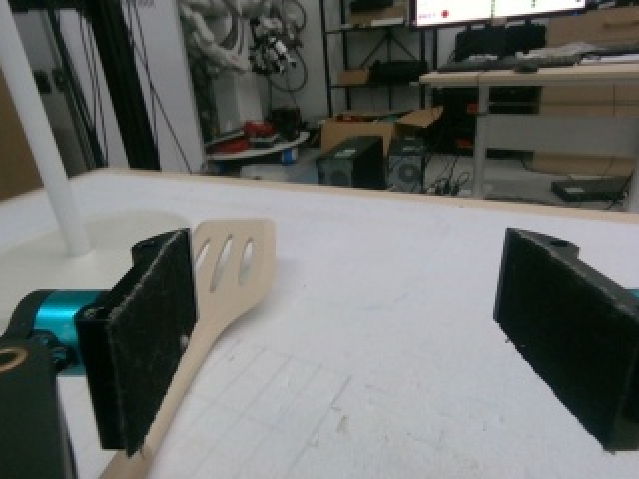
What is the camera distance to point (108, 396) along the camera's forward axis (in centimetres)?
6.5

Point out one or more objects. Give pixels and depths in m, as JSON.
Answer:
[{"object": "spatula", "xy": [222, 280], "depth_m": 0.297}, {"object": "stand", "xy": [60, 262], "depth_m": 0.379}]

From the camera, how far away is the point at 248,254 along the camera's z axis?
34.7cm

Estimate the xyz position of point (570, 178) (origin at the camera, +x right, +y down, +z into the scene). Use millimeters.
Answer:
(1250, -305, 2213)

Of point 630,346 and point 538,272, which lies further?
point 538,272

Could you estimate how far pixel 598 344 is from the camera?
0.242 feet

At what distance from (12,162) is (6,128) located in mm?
127

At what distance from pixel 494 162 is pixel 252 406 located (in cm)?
267.4

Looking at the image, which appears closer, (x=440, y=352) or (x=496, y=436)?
(x=496, y=436)

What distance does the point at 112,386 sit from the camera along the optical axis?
6.5 centimetres

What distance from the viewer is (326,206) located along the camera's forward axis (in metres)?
0.473

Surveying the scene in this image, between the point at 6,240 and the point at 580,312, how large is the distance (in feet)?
1.836

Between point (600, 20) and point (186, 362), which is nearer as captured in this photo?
point (186, 362)

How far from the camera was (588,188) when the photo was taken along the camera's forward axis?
2010 millimetres

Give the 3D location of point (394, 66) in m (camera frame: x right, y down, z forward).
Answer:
(0.508, -1.182, 2.984)

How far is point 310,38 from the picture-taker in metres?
3.273

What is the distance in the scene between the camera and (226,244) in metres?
0.327

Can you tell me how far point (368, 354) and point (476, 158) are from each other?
185.5cm
